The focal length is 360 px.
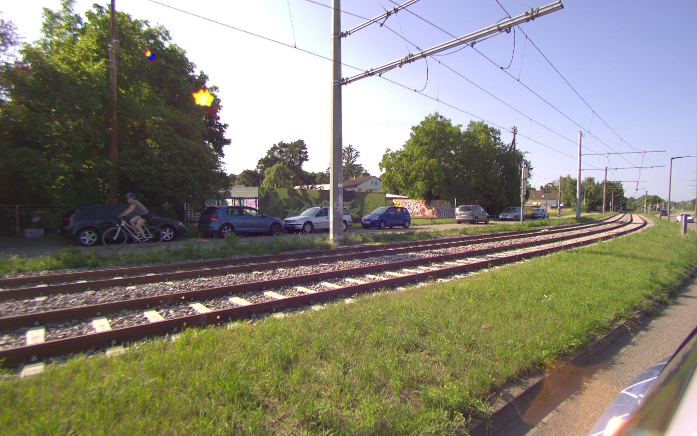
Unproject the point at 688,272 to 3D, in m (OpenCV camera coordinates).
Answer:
(8.09, 1.32, 8.46)

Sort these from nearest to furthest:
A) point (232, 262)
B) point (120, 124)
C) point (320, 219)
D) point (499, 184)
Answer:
point (232, 262), point (120, 124), point (320, 219), point (499, 184)

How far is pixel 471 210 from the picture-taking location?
102 feet

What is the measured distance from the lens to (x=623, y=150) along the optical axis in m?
39.4

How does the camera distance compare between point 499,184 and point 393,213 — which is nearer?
point 393,213

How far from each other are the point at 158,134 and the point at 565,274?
1632 cm

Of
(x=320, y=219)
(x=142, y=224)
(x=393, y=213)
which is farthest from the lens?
(x=393, y=213)

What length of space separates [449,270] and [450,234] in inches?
425

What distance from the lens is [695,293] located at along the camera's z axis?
699 centimetres

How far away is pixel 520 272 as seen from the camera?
7.01 m

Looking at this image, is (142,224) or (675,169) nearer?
(142,224)

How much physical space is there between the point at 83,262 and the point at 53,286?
1.61m

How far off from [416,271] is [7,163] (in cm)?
1493

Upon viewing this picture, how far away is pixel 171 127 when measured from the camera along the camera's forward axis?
19405mm

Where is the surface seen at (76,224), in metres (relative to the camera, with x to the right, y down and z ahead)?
(-9.16, 0.36, 12.36)

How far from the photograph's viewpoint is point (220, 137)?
31.5 metres

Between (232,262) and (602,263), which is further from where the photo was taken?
(232,262)

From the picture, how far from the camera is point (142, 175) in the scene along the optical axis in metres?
14.9

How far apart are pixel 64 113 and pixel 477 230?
67.0 ft

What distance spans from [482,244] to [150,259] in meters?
11.8

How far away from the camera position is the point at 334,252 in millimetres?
12134

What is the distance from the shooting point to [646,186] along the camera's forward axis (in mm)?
77157

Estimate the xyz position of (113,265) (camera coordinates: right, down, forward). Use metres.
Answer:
(-5.56, 1.20, 8.70)
